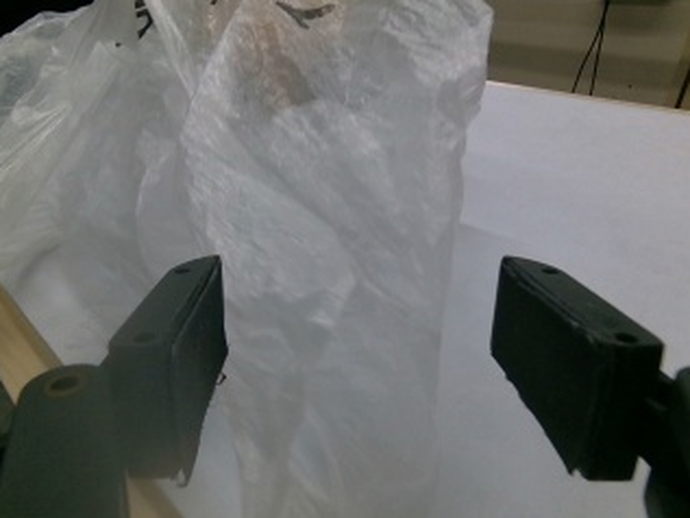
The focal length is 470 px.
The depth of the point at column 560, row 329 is 8 cm.
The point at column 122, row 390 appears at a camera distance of 6 cm.
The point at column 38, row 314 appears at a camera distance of 28 cm.
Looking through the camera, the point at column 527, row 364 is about 9 cm away.
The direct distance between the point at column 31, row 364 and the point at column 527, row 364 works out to 26 cm.
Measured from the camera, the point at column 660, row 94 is 140 cm away.
